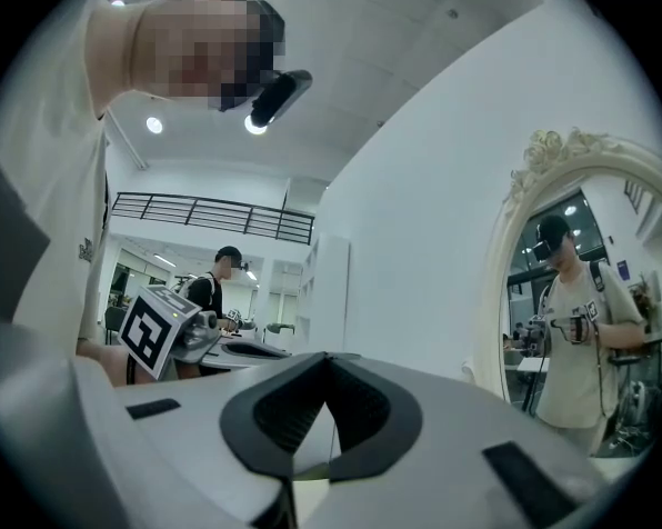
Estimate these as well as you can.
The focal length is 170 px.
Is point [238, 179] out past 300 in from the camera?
No.
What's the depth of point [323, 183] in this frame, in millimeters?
Approximately 4354 mm.
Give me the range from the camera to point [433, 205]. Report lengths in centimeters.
Approximately 54.5 cm.
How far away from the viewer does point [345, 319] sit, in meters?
Approximately 1.136 m.
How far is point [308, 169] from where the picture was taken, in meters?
Approximately 4.089 m.
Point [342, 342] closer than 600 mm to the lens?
No.
